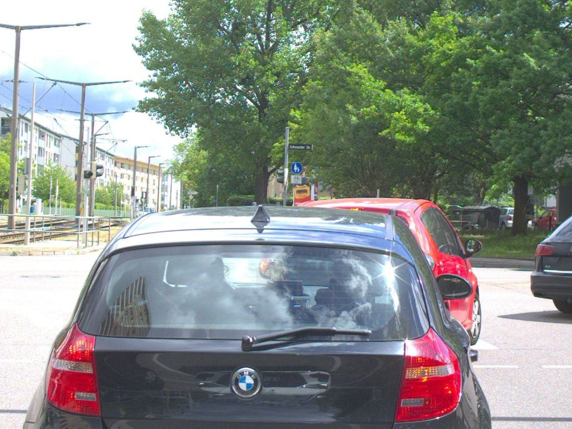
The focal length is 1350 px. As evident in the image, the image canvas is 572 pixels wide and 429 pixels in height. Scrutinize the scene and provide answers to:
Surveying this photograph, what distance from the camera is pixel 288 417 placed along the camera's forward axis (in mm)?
4310

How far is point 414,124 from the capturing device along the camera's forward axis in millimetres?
44178

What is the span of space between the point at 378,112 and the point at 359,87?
9.74 metres

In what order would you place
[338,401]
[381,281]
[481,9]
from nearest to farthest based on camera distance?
[338,401]
[381,281]
[481,9]

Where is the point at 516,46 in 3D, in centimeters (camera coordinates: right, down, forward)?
(756, -547, 4427)

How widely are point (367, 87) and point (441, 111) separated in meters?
7.01

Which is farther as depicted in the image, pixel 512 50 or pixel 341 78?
pixel 341 78

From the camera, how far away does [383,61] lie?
172 feet

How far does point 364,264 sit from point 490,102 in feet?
127

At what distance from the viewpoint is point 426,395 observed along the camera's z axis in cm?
449

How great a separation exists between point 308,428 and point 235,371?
0.30m

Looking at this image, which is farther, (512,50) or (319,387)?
(512,50)

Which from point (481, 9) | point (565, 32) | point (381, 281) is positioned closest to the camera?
point (381, 281)

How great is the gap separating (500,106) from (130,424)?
3827cm

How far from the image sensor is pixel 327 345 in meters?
4.38

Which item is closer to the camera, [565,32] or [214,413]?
[214,413]

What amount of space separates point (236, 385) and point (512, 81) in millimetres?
42039

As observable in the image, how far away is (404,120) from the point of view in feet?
146

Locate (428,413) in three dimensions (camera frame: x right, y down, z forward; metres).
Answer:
(0.47, 0.65, 4.48)

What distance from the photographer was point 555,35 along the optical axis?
3701cm

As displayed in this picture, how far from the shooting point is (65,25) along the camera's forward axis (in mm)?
62906

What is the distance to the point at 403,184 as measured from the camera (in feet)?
159

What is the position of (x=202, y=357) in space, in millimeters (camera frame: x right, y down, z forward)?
(-284, 485, 4584)
